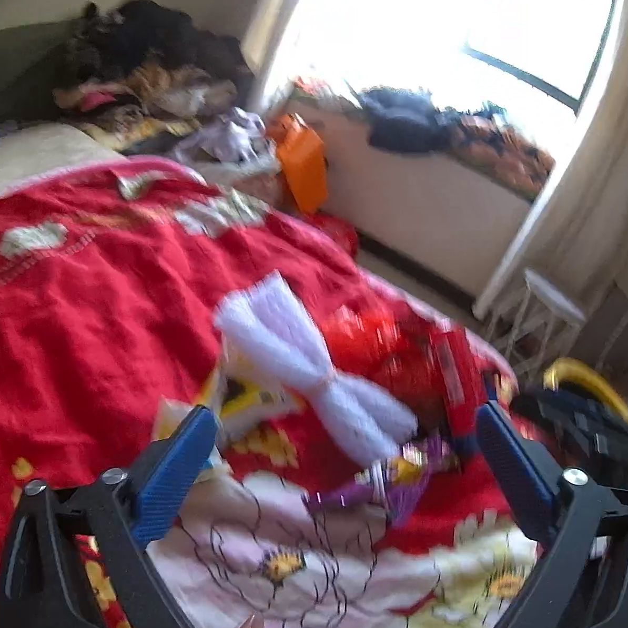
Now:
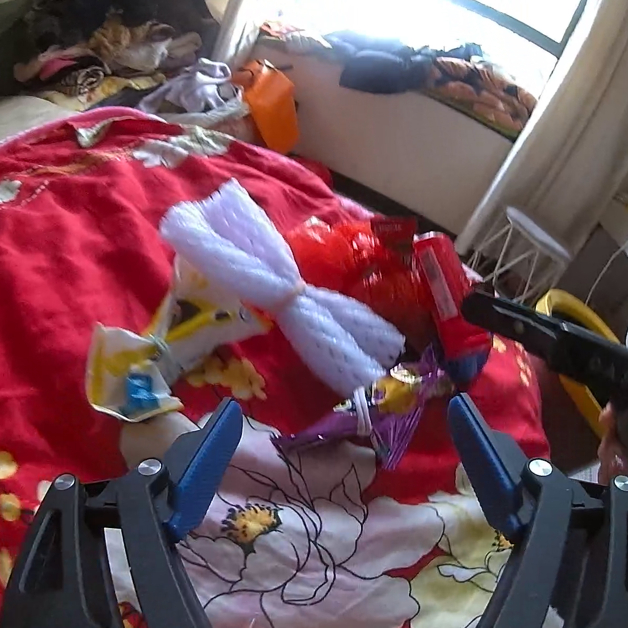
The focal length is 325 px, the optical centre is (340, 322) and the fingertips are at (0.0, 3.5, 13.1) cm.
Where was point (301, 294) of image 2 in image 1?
[332, 381]
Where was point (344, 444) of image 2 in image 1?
[361, 507]
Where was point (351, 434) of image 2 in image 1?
[367, 500]
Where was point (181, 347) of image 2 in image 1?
[231, 421]
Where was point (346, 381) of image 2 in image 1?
[366, 456]
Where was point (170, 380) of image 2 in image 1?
[220, 447]
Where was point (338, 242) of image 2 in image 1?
[365, 336]
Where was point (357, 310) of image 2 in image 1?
[379, 397]
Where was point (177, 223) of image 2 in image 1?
[230, 316]
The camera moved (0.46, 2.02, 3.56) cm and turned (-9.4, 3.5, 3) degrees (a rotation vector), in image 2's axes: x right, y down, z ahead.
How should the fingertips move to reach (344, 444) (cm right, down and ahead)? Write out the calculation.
Same point in image 1: (361, 507)
Lens distortion: too large to triangulate
Depth ~ 15.3 cm
Right of the camera ~ 0.2 cm
Down from the camera ~ 6.1 cm
From the fingertips = (right, down, depth) - fingertips = (0.2, 6.1, 15.3) - (0.0, 3.5, 13.1) = (0.2, 2.6, 2.2) cm
Between the fingers? no
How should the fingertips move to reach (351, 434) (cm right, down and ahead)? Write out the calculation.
Same point in image 1: (367, 500)
Lens distortion: too large to triangulate
Depth ~ 14.2 cm
Right of the camera ~ 0.5 cm
Down from the camera ~ 5.1 cm
From the fingertips = (right, down, depth) - fingertips = (0.5, 5.1, 14.2) - (0.0, 3.5, 13.1) = (0.5, 1.6, 1.1) cm
Between the fingers? no
